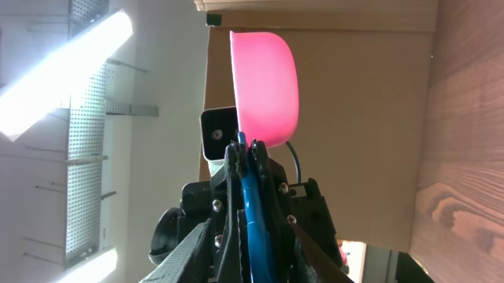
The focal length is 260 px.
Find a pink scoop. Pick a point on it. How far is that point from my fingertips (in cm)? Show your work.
Where the fingertips would meet: at (248, 234), depth: about 9.5 cm
Pink scoop: at (264, 78), depth: about 13.7 cm
Forward = object depth - fingertip depth = 13.7 - 9.5 = 4.2 cm
Right of the fingertips: about 0.9 cm
Down from the fingertips: about -6.9 cm
Total distance = sqrt(forward^2 + right^2 + down^2) = sqrt(4.2^2 + 0.9^2 + (-6.9)^2) = 8.1 cm
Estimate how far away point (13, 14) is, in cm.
184.1
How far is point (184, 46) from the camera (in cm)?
227.3
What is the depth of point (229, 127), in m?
0.20
